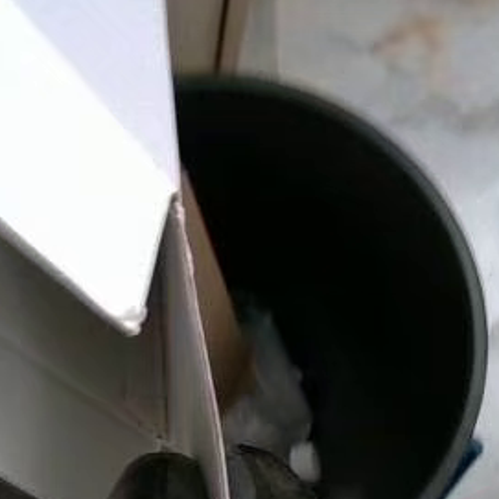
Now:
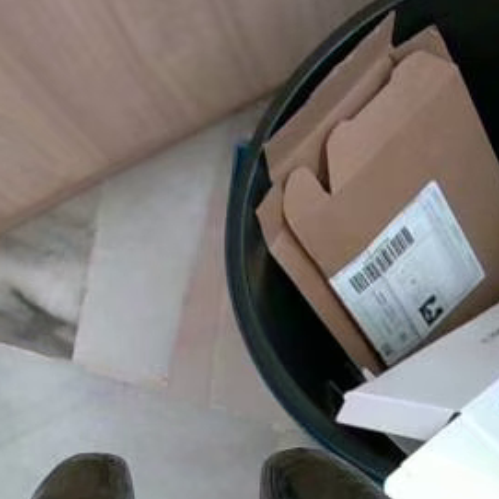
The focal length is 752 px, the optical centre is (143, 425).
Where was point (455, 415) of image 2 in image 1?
moved
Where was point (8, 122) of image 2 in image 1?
out of view
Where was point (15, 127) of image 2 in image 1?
out of view
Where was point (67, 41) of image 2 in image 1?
out of view
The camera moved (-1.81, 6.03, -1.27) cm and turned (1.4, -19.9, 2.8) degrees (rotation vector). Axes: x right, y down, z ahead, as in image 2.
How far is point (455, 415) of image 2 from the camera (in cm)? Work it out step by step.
Match in image 1: it moved, so can't triangulate
Depth by eye ≈ 35.8 cm
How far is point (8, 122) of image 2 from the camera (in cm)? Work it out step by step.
Match in image 1: out of view, so can't triangulate
Depth by eye ≈ 59.7 cm
